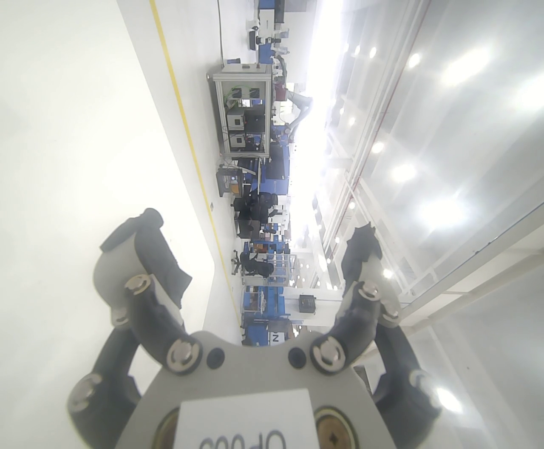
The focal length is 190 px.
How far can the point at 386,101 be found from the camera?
5774mm

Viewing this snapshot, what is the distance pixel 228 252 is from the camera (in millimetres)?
4443

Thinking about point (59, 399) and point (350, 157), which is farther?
point (350, 157)

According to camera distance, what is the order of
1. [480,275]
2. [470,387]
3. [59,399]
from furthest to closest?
[470,387], [480,275], [59,399]

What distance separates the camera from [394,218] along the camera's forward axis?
5.579m

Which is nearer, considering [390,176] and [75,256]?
[75,256]

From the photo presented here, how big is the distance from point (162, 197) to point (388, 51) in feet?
27.051

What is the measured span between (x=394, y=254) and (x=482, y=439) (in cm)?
370.4

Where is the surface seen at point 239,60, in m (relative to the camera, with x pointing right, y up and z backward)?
(-0.435, 3.144, -3.664)

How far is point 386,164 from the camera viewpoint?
5.870 metres

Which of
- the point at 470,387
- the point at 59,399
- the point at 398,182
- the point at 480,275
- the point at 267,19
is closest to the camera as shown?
the point at 59,399

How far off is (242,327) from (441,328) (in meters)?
5.624

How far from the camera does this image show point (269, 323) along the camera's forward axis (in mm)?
6847

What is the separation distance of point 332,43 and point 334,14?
684mm

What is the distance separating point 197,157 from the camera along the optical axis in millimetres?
2426

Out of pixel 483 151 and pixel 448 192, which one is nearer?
pixel 483 151

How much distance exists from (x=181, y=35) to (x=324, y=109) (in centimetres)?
642.9

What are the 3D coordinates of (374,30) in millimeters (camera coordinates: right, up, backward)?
(3468, 5890, -5814)

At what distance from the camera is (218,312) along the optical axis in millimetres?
3746

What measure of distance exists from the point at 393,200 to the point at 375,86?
3.823m

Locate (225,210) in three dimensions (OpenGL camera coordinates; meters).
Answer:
(-0.766, 0.271, -4.005)

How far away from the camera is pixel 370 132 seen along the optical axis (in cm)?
638.4

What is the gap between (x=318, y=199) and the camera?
8.214 metres
